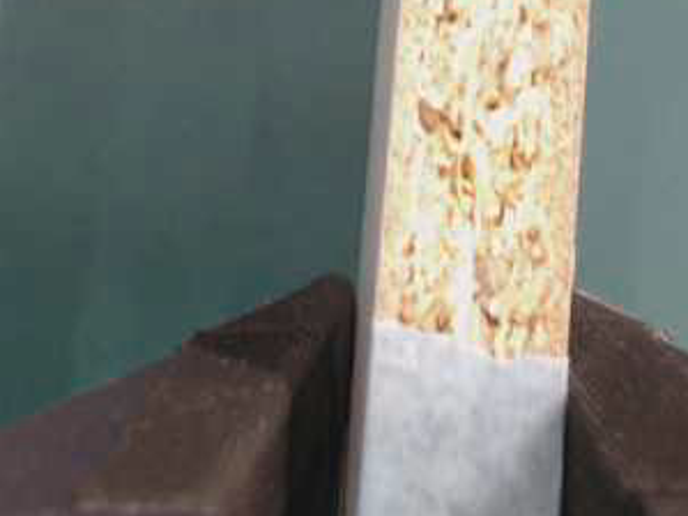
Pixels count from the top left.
1. Given the surface at (615, 482) and the surface at (67, 146), return the one farther from the camera.
The surface at (67, 146) lies farther out.
2. Estimate depth: the surface at (383, 395).
About 0.098 m from the camera.
3. Work out how far the surface at (415, 111) is from the camera's viewpoint.
Depth: 0.099 m.
4. Distance, the surface at (383, 395) to the surface at (484, 171)?
Approximately 0.017 m.
5. From where this photo was taken, how far away is the surface at (514, 332)?
The depth is 0.099 m.
